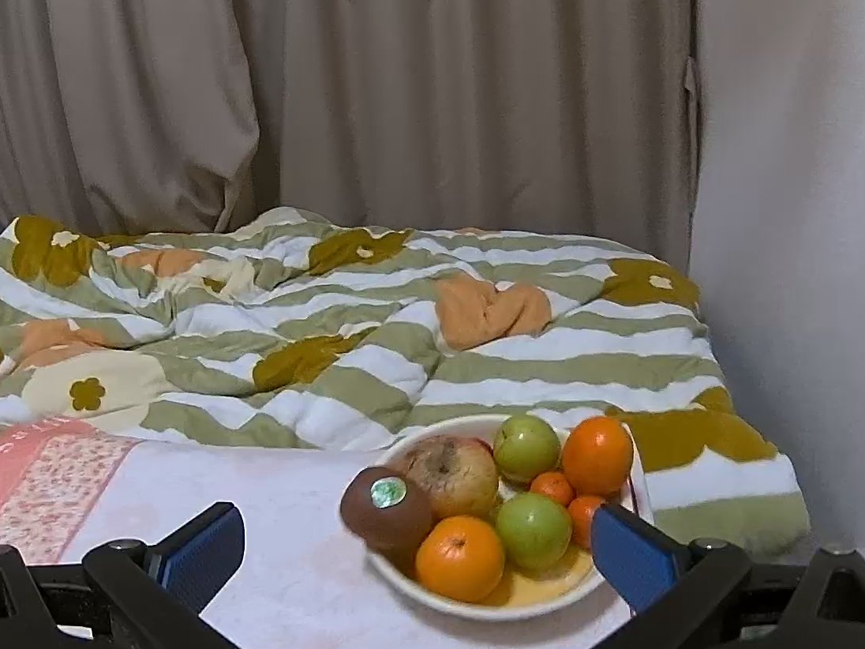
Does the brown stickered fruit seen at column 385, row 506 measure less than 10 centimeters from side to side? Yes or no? Yes
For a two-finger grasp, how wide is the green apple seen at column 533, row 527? 4.8 centimeters
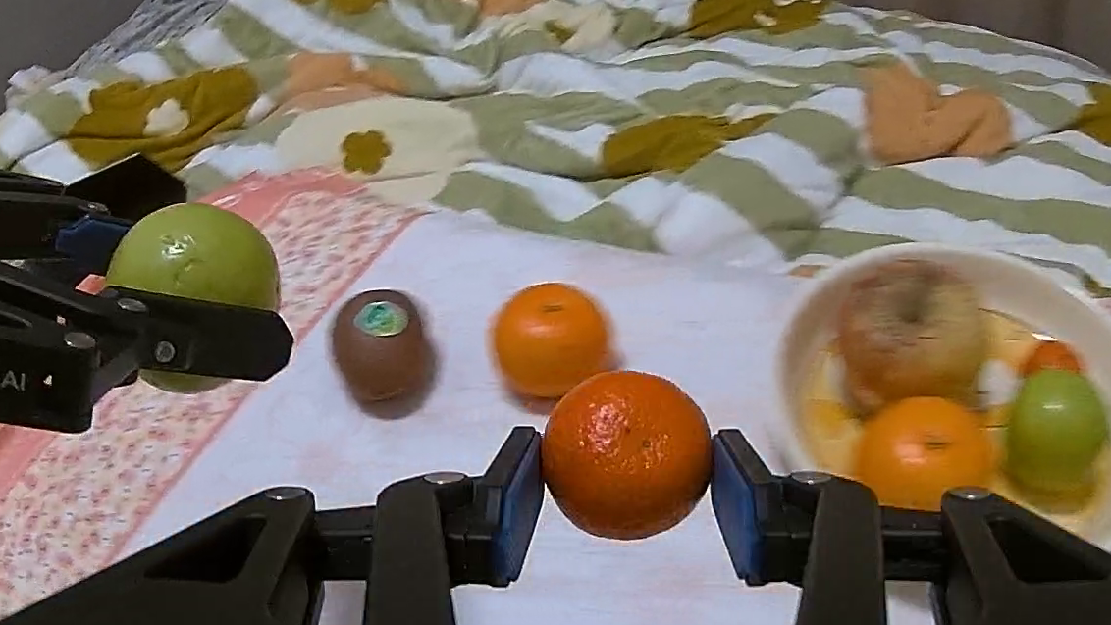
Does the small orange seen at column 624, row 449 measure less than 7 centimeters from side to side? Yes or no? Yes
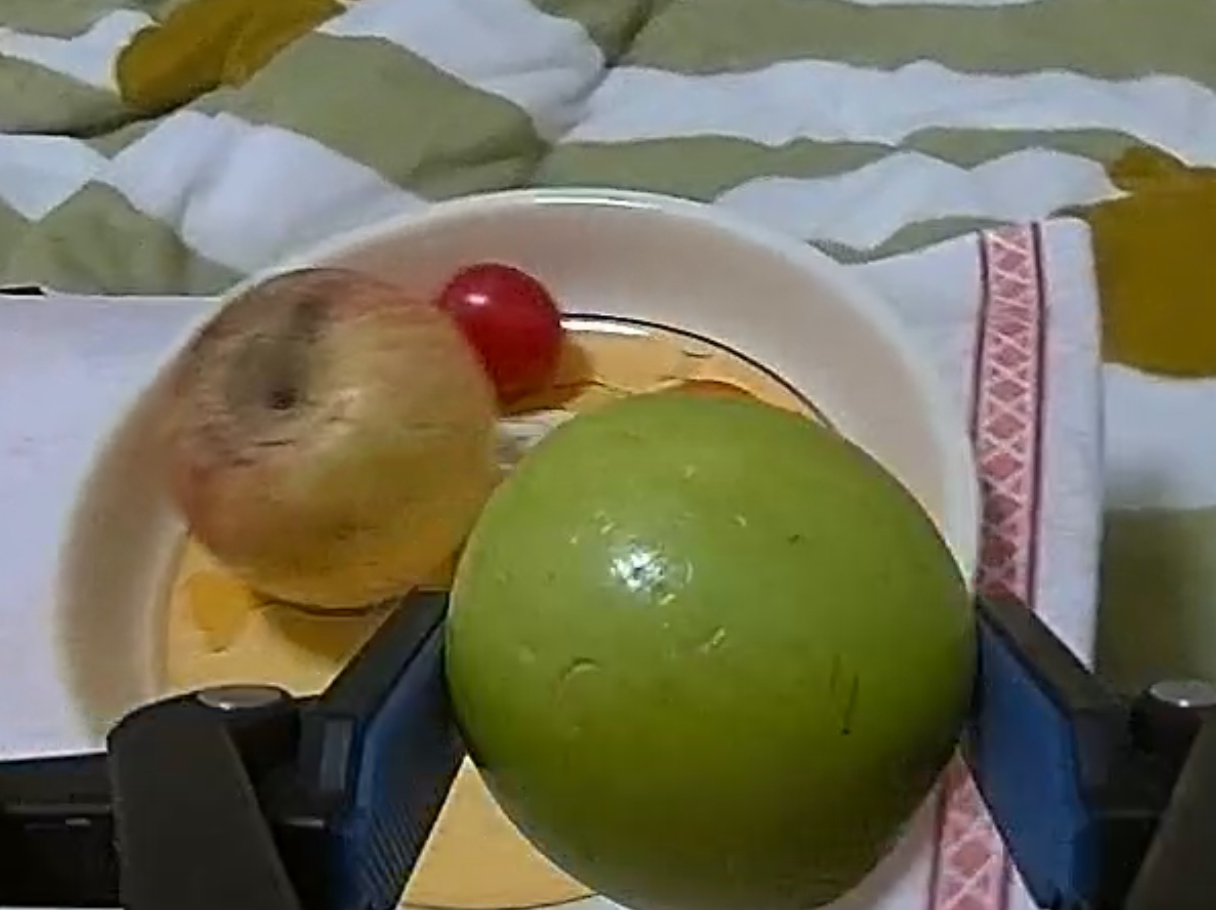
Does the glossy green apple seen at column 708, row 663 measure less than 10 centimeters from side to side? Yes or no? Yes
